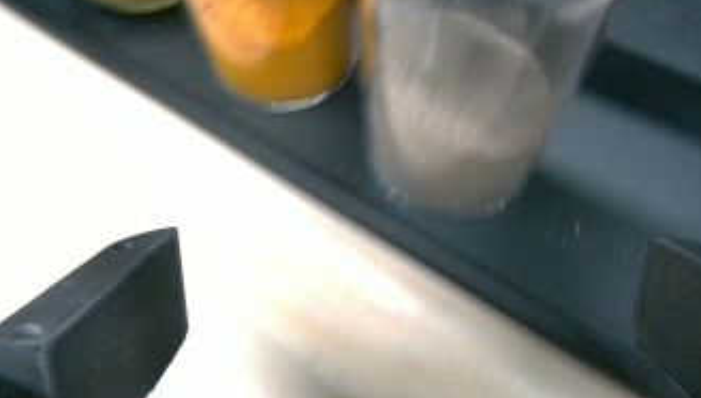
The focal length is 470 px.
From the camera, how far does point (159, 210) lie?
0.599ft

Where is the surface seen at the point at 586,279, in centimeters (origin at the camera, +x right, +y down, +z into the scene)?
(8.2, 2.8, 15.6)

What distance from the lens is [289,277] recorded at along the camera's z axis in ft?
0.547

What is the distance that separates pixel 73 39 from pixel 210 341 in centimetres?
16.2

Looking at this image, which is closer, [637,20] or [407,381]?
[407,381]

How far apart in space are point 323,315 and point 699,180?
15.4cm

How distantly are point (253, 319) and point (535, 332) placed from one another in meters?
0.096

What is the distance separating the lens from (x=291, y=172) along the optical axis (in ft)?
0.602

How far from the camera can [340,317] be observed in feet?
0.521

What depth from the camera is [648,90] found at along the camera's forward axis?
199 mm

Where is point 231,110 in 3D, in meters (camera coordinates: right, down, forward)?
(-0.050, -0.038, 0.200)

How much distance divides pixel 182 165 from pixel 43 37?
0.114m

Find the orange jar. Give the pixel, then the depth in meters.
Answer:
(270, 26), 0.157 meters

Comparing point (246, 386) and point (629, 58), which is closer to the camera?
point (246, 386)

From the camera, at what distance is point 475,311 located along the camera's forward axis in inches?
6.18

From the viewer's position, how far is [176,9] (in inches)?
9.04

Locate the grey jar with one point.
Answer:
[462, 95]

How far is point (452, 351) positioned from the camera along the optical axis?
0.151 m
